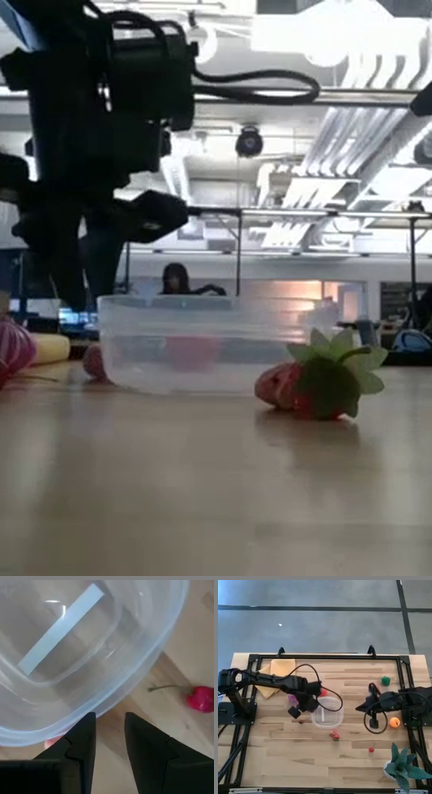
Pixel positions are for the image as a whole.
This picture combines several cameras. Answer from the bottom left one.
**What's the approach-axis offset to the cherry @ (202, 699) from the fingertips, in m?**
The cherry @ (202, 699) lies ahead of the gripper tips, along the gripper axis, by 0.036 meters.

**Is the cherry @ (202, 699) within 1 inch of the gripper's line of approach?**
No.

